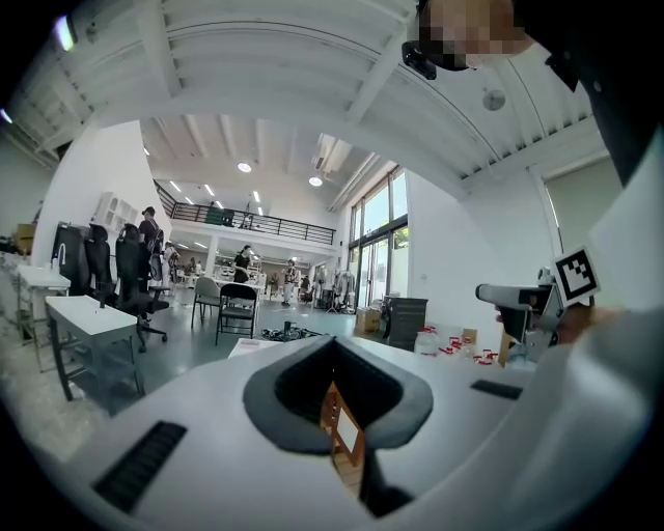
Which one is farther, camera-wise: the point at (x=286, y=133) or the point at (x=436, y=203)? -> The point at (x=286, y=133)
Which one is farther, camera-wise: the point at (x=223, y=157) or the point at (x=450, y=158)? -> The point at (x=223, y=157)
Which one is farther, camera-wise: the point at (x=231, y=132) or the point at (x=395, y=330)? -> The point at (x=231, y=132)
